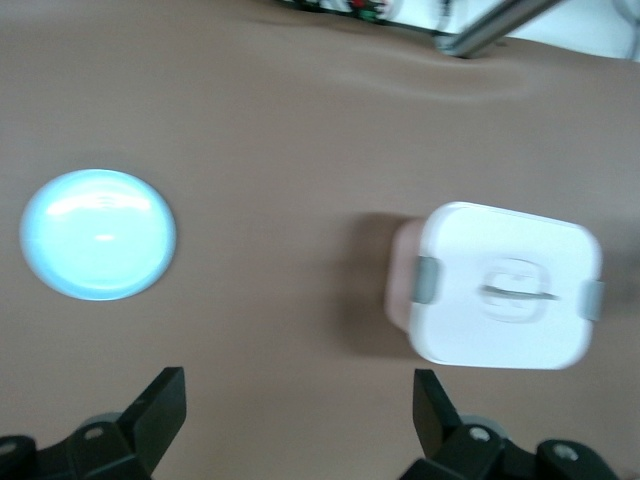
In this photo, of the box at (x=505, y=285) and point (x=579, y=49), the one closer to the camera is the box at (x=505, y=285).
The distance from the camera to point (x=534, y=437) is 80.9 cm.
From the lens, the blue plate at (x=98, y=235) is about 55.3 cm away.
By my estimate, point (x=91, y=453) is 9.6 cm from the camera.
